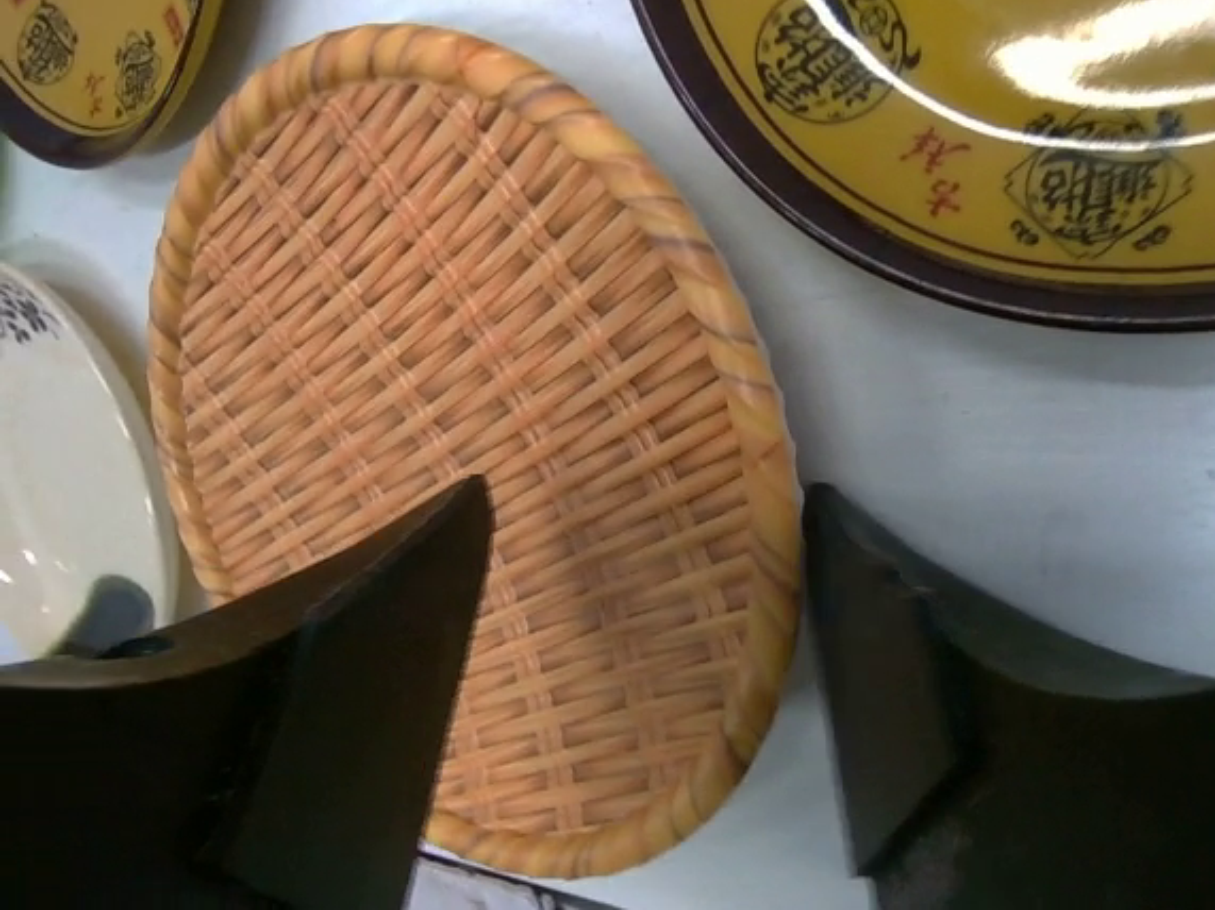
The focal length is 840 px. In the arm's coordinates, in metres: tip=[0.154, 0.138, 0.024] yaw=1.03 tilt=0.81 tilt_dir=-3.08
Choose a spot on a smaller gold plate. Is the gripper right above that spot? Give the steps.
Smaller gold plate: at (98, 13)
Spot straight below the gripper: (656, 499)
Gap right in the picture ≈ -0.175 m
Gap up in the picture ≈ 0.100 m
Picture right, in the arm's axes = (cos(yaw), sin(yaw)) = (cos(1.03), sin(1.03)) = (0.515, 0.857)
Picture up, in the arm's axes = (-sin(yaw), cos(yaw)) = (-0.857, 0.515)
Move = gap right · picture right + gap up · picture up = -0.175 · (0.515, 0.857) + 0.100 · (-0.857, 0.515) = (-0.176, -0.098) m
Target = tip + move = (0.154, 0.138) + (-0.176, -0.098) = (-0.022, 0.040) m
Distance to move = √((-0.176)² + (-0.098)²) = 0.201 m
Lined up (within 0.02 m)? 0.201 ≥ 0.02, so no
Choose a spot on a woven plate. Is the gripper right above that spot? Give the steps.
Woven plate: at (437, 390)
Spot straight below the gripper: (656, 499)
Gap right in the picture ≈ -0.057 m
Gap up in the picture ≈ 0.013 m
Picture right, in the arm's axes = (cos(yaw), sin(yaw)) = (cos(1.03), sin(1.03)) = (0.515, 0.857)
Picture up, in the arm's axes = (-sin(yaw), cos(yaw)) = (-0.857, 0.515)
Move = gap right · picture right + gap up · picture up = -0.057 · (0.515, 0.857) + 0.013 · (-0.857, 0.515) = (-0.040, -0.042) m
Target = tip + move = (0.154, 0.138) + (-0.040, -0.042) = (0.114, 0.096) m
Distance to move = √((-0.040)² + (-0.042)²) = 0.058 m
Lined up (within 0.02 m)? 0.058 ≥ 0.02, so no
